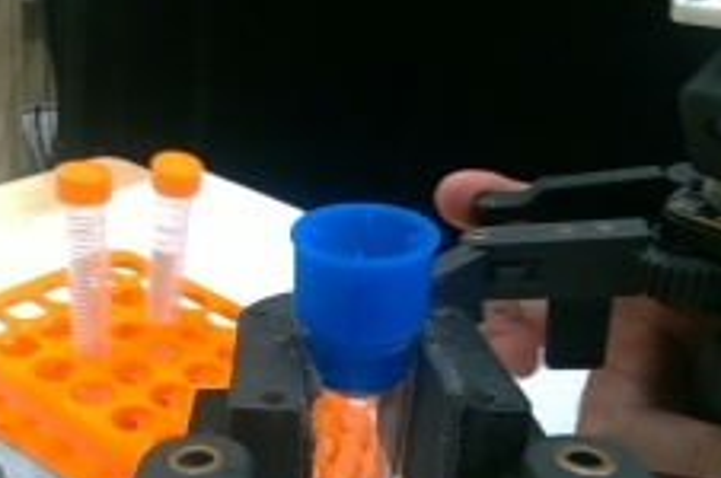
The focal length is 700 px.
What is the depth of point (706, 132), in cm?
17.6
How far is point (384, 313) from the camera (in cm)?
8.7
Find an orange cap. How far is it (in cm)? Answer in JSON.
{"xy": [177, 167], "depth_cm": 28.6}
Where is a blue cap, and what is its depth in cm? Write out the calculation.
Position in the image: (365, 243)
Edges: (365, 205), (365, 393)
Size in pixels = 393 - 205 = 188 px
True size ≈ 2.6 cm
Depth = focal length · true size / size in pixels = 700 · 2.6 / 188 = 9.7 cm
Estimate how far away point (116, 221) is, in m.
0.528
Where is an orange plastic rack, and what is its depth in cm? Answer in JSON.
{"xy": [81, 412], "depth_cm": 26.9}
